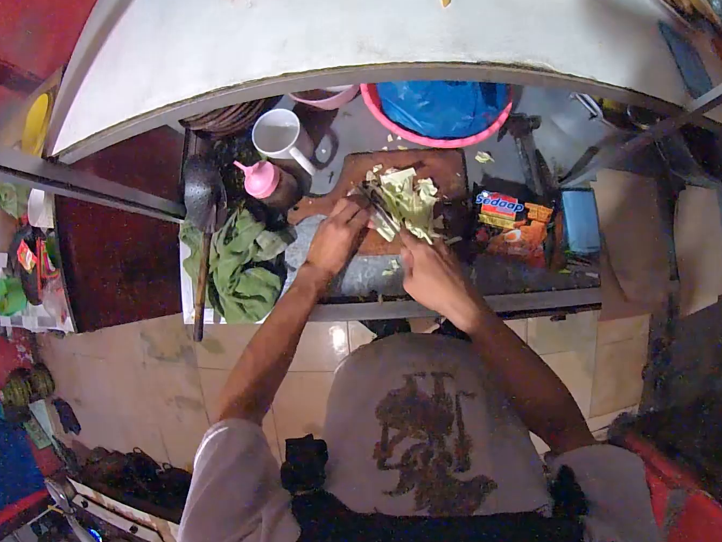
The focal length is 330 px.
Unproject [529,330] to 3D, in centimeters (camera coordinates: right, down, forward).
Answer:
(76.4, 26.7, 135.5)

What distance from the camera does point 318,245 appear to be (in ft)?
1.576

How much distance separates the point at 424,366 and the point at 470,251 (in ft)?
0.655

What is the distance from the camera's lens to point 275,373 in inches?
16.78

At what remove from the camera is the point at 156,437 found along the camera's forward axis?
4.929 ft

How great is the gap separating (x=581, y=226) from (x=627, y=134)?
0.786 feet

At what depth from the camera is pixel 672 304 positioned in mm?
499

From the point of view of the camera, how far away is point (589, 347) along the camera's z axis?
51.73 inches

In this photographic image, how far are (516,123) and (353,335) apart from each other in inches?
40.42

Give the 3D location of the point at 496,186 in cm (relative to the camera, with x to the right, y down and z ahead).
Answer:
(22.8, -14.3, 51.8)

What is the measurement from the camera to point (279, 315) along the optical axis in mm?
451

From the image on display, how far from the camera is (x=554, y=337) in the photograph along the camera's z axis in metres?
1.356

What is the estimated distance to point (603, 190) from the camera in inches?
19.33

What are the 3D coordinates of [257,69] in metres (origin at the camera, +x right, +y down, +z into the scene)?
(-0.085, -0.162, 0.223)

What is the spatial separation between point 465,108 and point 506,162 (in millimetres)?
137

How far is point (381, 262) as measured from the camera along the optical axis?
54.1 cm
